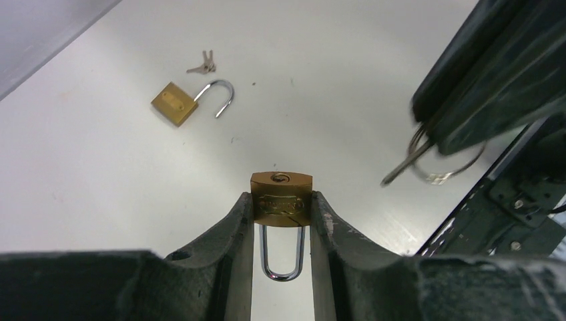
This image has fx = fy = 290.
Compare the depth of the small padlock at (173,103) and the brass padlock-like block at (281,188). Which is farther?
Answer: the small padlock
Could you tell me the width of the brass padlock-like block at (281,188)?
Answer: 2.8 cm
